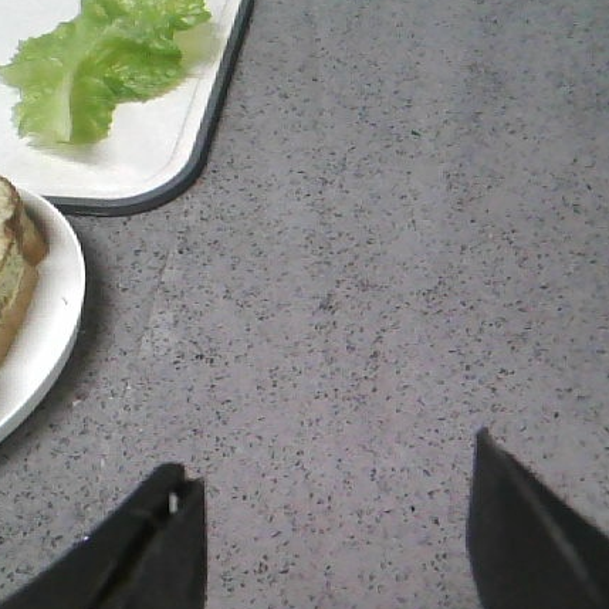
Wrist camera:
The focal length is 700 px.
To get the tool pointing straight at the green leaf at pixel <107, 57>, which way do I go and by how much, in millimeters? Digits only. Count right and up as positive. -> (-133, +69)
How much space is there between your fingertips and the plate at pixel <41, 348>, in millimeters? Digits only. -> 236
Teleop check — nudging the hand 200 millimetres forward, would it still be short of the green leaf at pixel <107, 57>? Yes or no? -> Yes
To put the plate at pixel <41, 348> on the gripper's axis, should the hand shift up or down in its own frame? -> down
